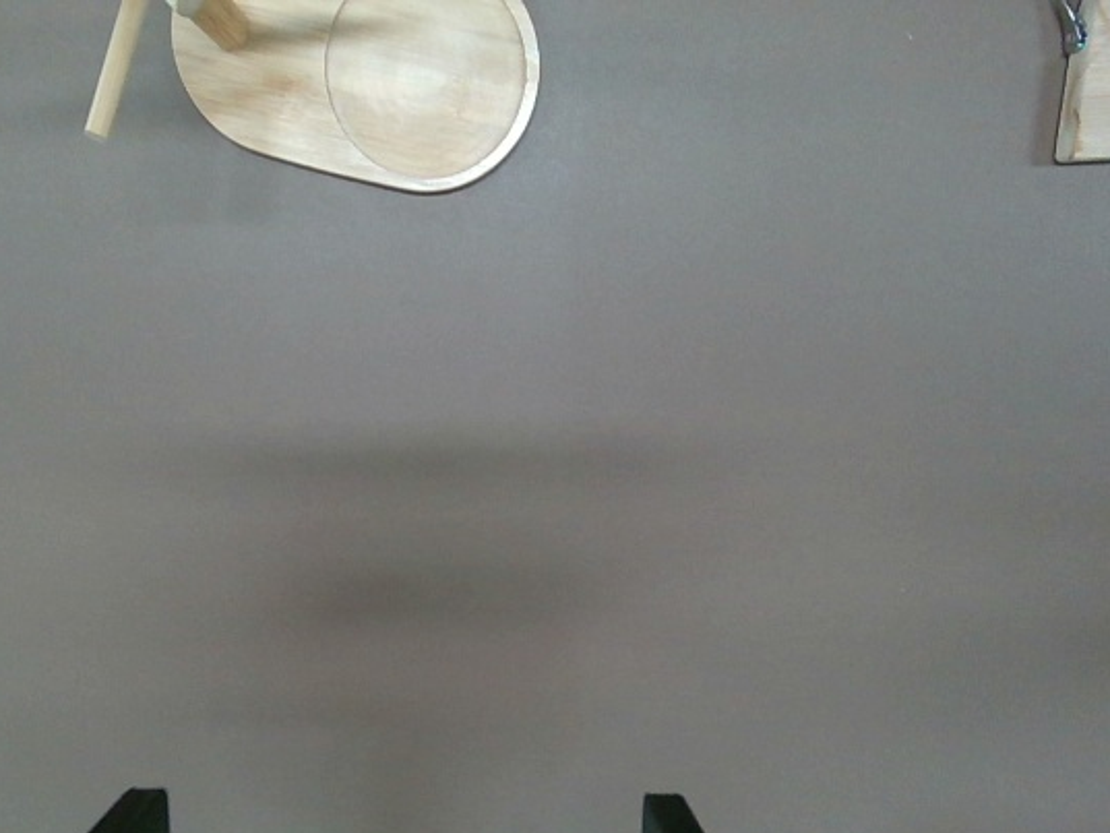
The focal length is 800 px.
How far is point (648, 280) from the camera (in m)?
0.516
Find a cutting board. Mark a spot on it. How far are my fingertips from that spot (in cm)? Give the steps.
Where the fingertips would meet: pixel (408, 807), depth ≈ 16.4 cm
Cutting board: pixel (404, 94), depth ≈ 47.6 cm
Forward = object depth - fingertip depth = 47.6 - 16.4 = 31.2 cm
Right of the fingertips ≈ -2.3 cm
Down from the fingertips ≈ -30.8 cm
Total distance = √(forward² + right² + down²) = √(31.2² + (-2.3)² + (-30.8)²) = 43.9 cm
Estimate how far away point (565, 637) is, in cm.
59.0
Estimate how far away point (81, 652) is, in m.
0.591
